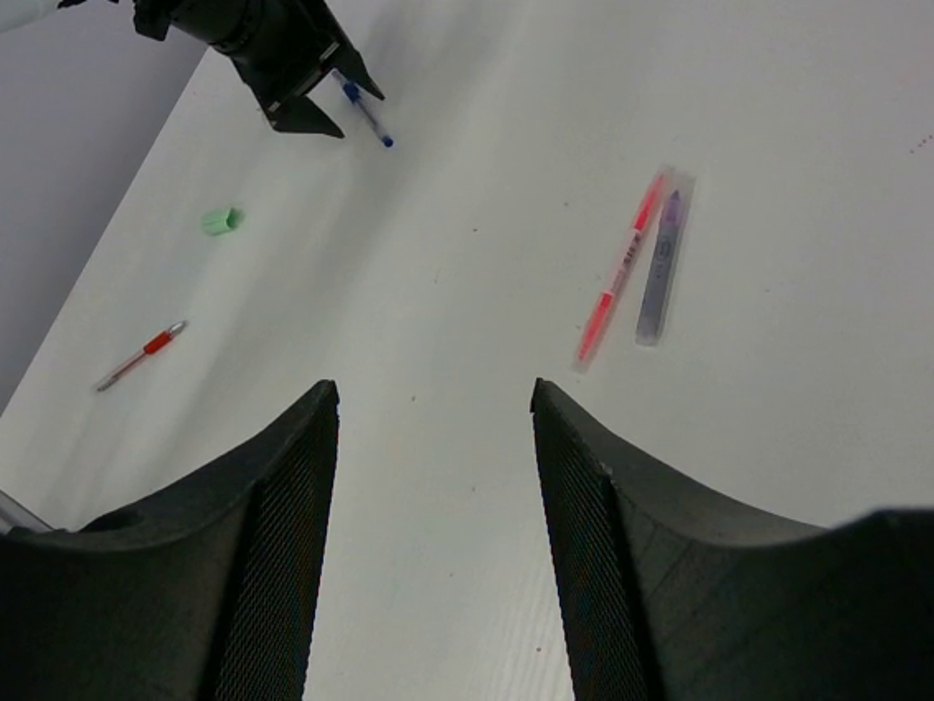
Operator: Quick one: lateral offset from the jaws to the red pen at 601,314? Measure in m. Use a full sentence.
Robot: To line the gripper up with the red pen at 601,314, it needs to move 0.104 metres to the right.
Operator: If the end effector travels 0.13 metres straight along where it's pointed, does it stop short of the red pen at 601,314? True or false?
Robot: True
